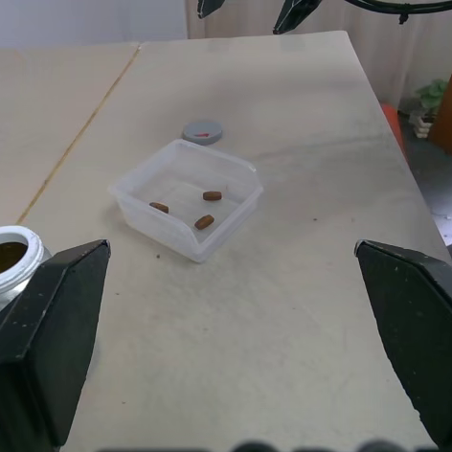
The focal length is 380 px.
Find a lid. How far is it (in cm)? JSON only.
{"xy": [204, 130], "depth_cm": 46.3}
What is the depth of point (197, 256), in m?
0.307
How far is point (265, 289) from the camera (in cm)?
29.1
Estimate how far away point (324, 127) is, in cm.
45.8
